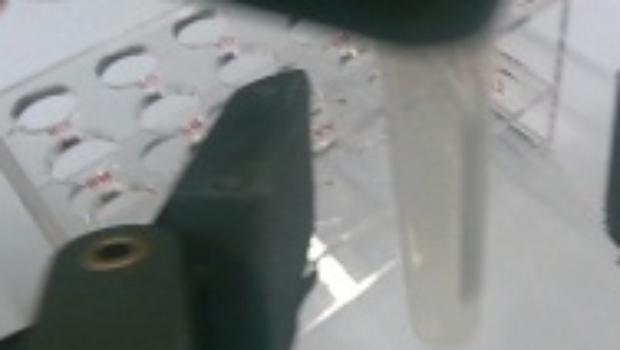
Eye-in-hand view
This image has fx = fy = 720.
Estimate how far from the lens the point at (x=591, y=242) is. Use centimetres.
22.2 cm
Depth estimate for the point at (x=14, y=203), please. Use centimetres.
27.9 cm
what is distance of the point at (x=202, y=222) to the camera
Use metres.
0.077 m
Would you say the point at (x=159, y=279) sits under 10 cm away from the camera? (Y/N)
Y
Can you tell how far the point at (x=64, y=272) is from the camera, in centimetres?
7.1 cm
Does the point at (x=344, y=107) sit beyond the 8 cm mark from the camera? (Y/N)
Y
